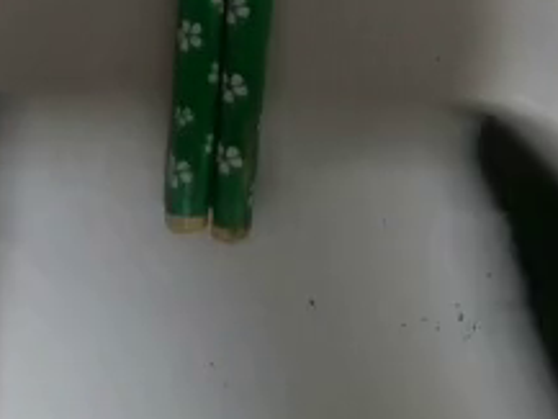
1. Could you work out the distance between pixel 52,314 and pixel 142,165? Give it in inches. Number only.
1.3
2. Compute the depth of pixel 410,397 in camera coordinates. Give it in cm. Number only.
16.9
